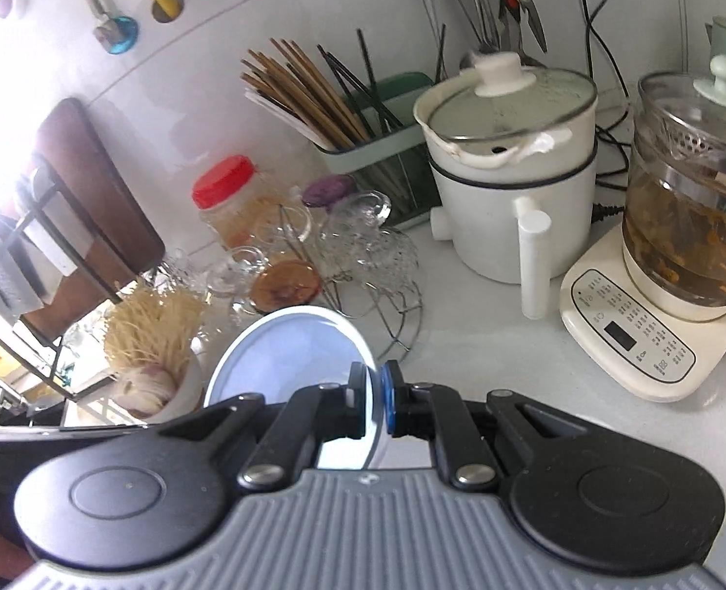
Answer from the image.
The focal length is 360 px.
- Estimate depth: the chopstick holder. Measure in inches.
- ~15.1 inches
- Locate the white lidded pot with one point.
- x=507, y=177
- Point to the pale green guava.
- Not in the image
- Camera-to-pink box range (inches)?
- Not in this picture
